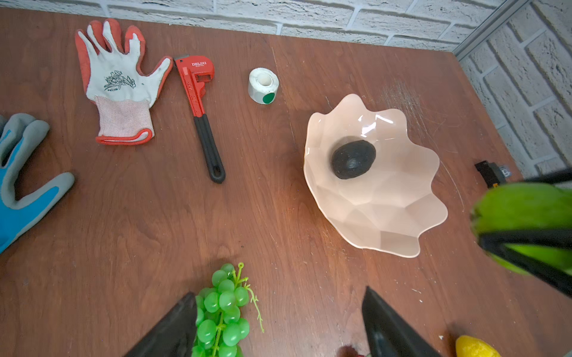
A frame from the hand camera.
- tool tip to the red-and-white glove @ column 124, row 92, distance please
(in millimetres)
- Roughly 372 mm.
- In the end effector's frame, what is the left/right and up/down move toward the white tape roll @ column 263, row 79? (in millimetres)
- Move 30 mm left and 82 mm up.
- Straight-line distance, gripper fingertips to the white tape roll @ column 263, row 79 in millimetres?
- Estimated at 365 mm.
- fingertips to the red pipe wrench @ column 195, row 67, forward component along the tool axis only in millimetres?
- Looks like 333 mm.
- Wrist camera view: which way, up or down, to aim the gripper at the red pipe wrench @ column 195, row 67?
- I'd say up.
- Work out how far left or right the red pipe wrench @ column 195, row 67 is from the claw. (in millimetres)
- About 144 mm left.
